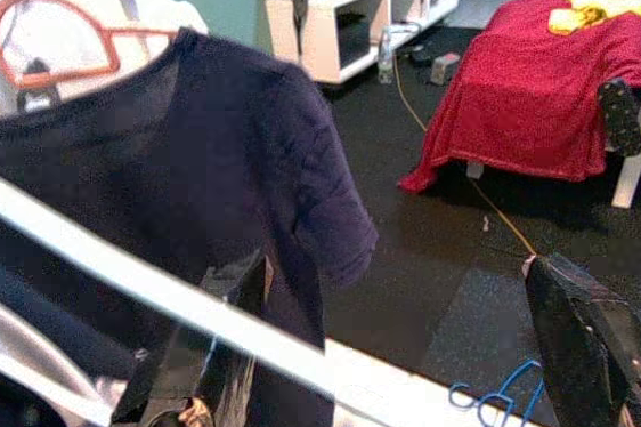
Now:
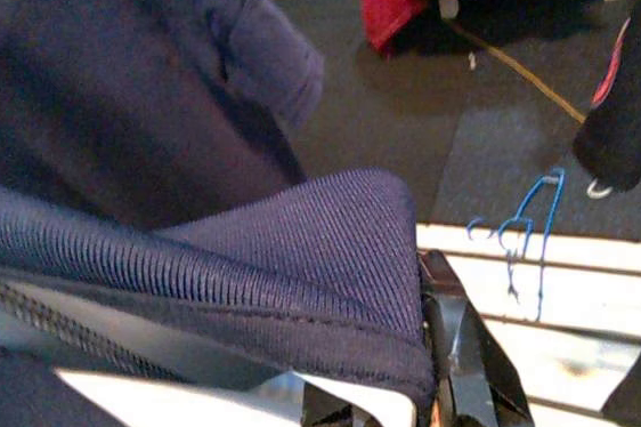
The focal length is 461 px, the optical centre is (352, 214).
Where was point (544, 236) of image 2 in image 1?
[522, 422]
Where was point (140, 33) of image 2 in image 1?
[241, 187]
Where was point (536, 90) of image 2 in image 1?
hidden
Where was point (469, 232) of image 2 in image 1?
[450, 394]
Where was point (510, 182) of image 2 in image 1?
[499, 355]
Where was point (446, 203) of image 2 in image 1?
[435, 358]
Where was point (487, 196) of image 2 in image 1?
[475, 363]
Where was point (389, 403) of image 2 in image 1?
out of view
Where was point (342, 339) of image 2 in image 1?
moved
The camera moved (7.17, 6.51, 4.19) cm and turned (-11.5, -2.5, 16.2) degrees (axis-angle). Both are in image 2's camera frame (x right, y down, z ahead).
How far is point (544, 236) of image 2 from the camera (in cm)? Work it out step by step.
Same point in image 1: (522, 422)
Lens distortion: small
Corrected for the turn = (522, 422) rotated by (11.5, 2.5, -16.2) degrees = (572, 268)
Shift in y = 268 - 236 = 32 px
Pixels from centre = 268 - 214 = 54 px
Depth = (focal length × move down - pixels from centre × move ahead) / shift = (461 × 6.51 - 54 × 4.19) / 32 = (3001.11 - 226.26) / 32 = 2774.85 / 32 = 86.7 cm
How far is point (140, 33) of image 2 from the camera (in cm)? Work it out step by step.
Same point in image 1: (241, 187)
Lens distortion: small
Corrected for the turn = (241, 187) rotated by (11.5, 2.5, -16.2) degrees = (243, 124)
Shift in x = 243 - 140 = 103 px
Pixels from centre = 243 - 352 = -109 px
Depth = (focal length × move right - pixels from centre × move ahead) / shift = (461 × 7.17 - (-109) × 4.19) / 103 = (3305.37 - (-456.71)) / 103 = 3762.08 / 103 = 36.5 cm
